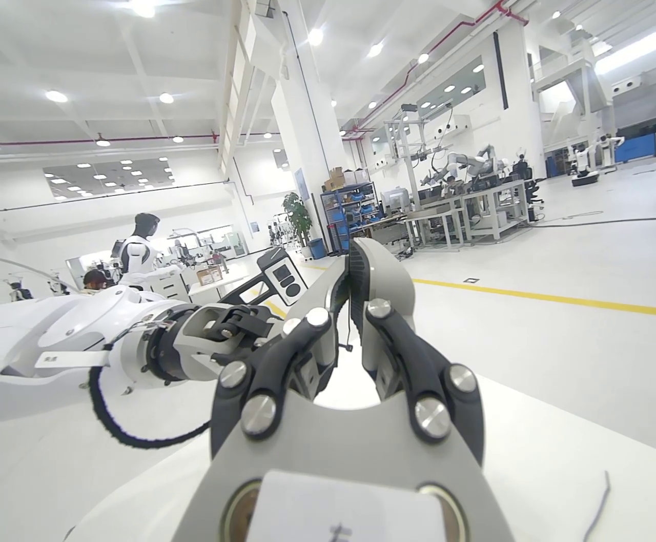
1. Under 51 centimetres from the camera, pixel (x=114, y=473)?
No
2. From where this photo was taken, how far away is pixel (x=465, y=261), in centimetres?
It's 301.2 centimetres away.
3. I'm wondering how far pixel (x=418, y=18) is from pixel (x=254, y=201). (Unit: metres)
The distance is about 5.115 metres.
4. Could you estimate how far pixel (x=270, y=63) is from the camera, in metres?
3.356 metres.
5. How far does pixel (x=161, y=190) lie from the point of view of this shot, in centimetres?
Estimated at 570.7 centimetres.
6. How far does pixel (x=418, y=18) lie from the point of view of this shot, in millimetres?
Depth: 3952 millimetres.
